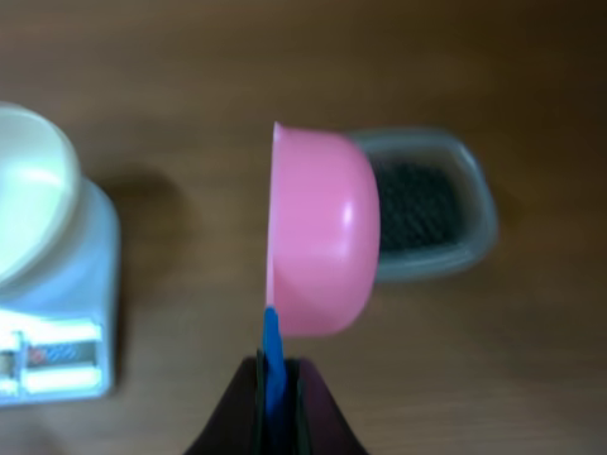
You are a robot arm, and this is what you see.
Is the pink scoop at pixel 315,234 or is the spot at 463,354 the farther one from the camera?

The spot at 463,354.

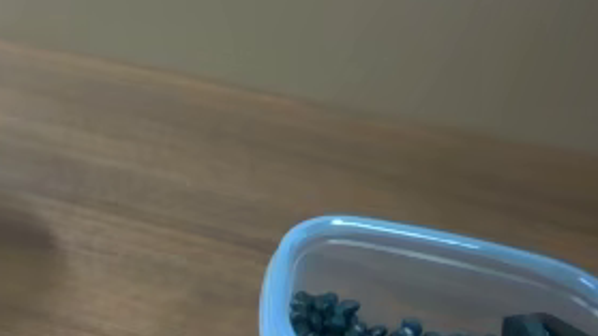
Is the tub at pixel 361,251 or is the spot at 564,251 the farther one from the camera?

The spot at 564,251.

